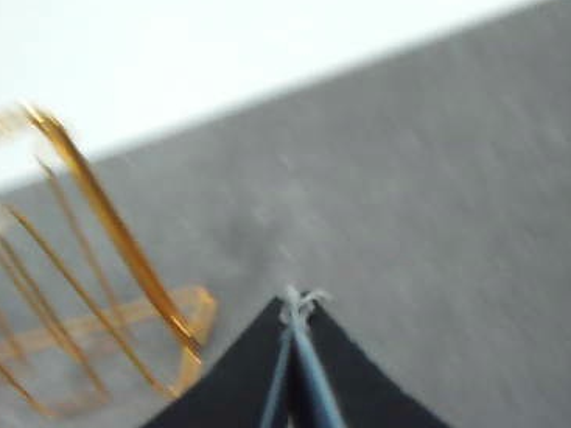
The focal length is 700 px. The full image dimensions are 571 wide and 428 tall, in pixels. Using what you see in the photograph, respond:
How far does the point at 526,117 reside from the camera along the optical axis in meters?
0.523

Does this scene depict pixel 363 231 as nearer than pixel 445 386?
No

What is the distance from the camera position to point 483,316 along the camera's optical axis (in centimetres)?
36.6

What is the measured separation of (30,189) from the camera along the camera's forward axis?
0.827 meters

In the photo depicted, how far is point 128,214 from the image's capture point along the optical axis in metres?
0.656

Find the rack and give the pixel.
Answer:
(8, 273)

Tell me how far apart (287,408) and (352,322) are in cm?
29.1

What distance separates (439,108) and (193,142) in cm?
27.8

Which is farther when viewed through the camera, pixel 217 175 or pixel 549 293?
pixel 217 175

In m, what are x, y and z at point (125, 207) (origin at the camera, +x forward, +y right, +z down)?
(0.669, -0.152, -0.006)

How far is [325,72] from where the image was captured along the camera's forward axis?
779 millimetres

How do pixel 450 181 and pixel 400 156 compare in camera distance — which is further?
pixel 400 156

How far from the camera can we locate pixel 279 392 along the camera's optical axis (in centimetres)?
10.3

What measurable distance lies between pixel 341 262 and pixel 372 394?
0.365m

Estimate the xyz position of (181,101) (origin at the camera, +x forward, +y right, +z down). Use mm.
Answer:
(802, -120, -129)

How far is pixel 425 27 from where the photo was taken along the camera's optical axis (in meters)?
0.749

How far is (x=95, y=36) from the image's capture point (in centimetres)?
76.1

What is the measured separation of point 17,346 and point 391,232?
0.922ft
